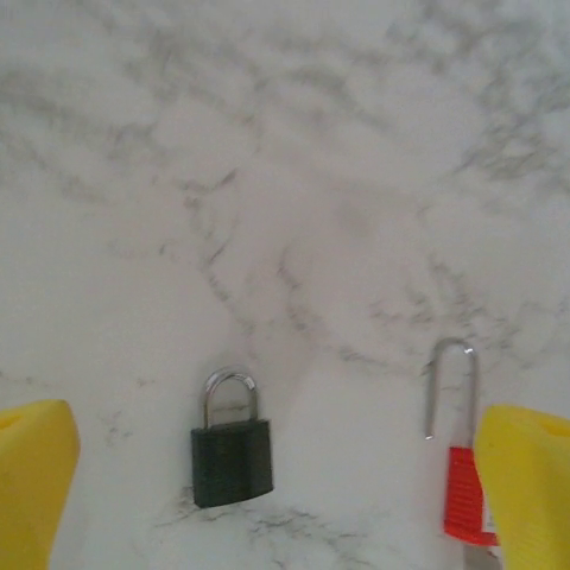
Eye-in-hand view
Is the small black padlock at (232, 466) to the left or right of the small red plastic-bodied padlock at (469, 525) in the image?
left
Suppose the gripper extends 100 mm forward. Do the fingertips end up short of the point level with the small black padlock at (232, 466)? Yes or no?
no
